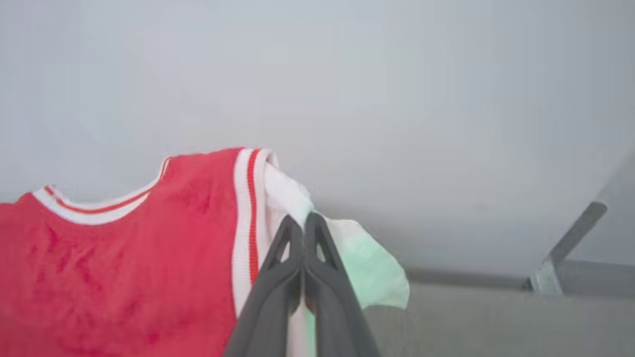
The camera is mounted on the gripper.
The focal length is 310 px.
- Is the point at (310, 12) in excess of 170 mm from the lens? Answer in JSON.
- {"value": true}
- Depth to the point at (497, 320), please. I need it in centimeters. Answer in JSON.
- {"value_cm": 27.9}
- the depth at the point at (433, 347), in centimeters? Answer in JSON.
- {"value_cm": 26.3}
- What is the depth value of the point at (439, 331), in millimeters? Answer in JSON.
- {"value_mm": 273}
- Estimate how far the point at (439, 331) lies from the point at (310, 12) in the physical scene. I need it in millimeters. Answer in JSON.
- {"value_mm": 279}
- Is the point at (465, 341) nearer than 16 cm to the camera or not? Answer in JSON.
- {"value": false}
